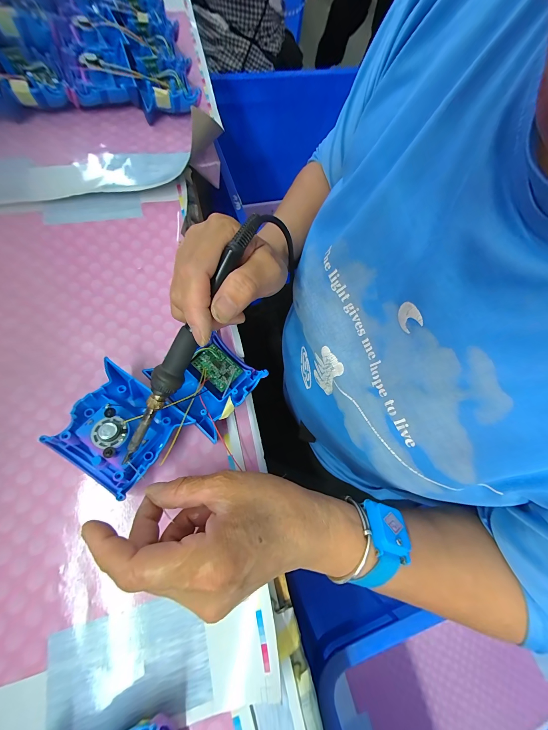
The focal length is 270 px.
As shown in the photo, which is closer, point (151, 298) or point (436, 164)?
point (436, 164)

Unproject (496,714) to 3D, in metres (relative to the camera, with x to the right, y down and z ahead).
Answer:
(0.457, 0.718, 0.552)

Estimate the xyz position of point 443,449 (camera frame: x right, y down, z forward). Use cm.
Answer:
(11.3, 5.6, 17.9)

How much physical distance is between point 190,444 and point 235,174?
2.841ft

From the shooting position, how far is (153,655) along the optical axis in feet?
0.653

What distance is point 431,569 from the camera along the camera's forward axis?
0.711 ft

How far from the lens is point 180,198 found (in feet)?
1.107

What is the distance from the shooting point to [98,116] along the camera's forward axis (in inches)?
14.68

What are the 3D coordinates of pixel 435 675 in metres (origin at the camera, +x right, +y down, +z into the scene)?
(0.343, 0.660, 0.571)

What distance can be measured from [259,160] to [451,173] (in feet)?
2.791

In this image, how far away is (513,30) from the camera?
4.92 inches

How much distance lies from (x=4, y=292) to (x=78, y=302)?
1.089ft

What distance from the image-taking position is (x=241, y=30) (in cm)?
67.9

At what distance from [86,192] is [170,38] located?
335mm

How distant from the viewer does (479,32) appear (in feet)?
0.456

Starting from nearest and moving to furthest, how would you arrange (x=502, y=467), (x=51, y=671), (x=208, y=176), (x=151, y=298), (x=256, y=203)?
(x=502, y=467), (x=51, y=671), (x=151, y=298), (x=208, y=176), (x=256, y=203)

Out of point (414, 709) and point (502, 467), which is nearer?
point (502, 467)

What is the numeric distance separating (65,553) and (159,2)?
2.605 feet

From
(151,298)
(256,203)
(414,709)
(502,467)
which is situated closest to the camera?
(502,467)

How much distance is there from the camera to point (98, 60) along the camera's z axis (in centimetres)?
34.9

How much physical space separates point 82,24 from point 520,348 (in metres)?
0.663

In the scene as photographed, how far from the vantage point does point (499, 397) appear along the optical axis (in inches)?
5.96

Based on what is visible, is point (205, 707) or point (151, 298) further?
point (151, 298)
